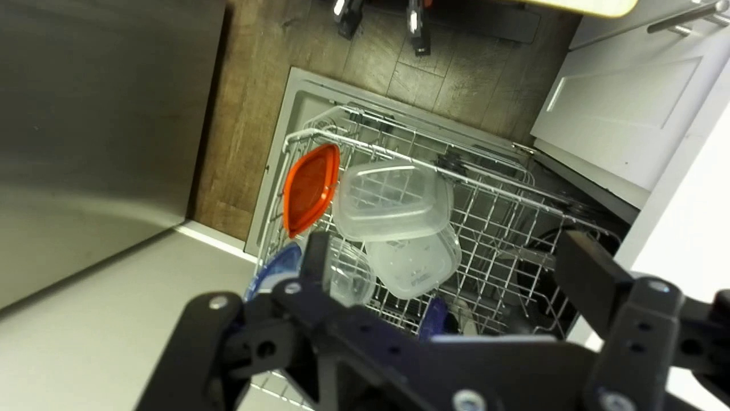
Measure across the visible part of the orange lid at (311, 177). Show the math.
True span ≈ 17.1 cm
Edges: (298, 233), (320, 145)
Span in the image = √((320 - 298)² + (233 - 145)²) = 91 px
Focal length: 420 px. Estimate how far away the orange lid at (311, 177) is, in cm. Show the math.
Distance = focal length · true span / span in the image = 420 · 17.1 / 91 = 78.9 cm
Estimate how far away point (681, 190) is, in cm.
39.3
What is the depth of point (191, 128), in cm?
130.0
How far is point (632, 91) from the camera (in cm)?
61.4
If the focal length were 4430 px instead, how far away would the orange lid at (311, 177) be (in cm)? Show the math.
Distance = focal length · true span / span in the image = 4430 · 17.1 / 91 = 832.5 cm
